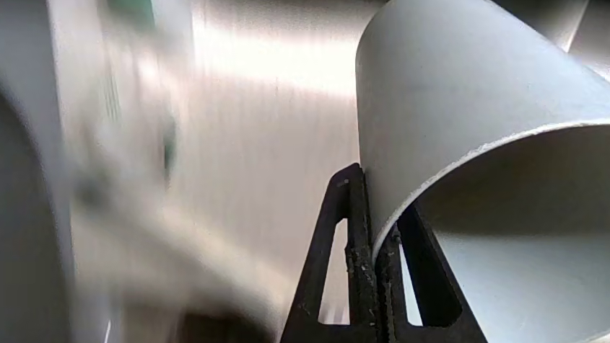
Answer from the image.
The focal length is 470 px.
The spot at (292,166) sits 12.8 in from the camera.
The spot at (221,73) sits 11.9 in from the camera.
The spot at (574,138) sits 5.7 in from the camera.
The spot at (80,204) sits 13.5 in from the camera.
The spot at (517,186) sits 6.5 in from the camera.
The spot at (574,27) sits 11.0 in from the camera.
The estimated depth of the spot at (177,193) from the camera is 13.3 in.
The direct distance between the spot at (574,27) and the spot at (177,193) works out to 11.1 in.
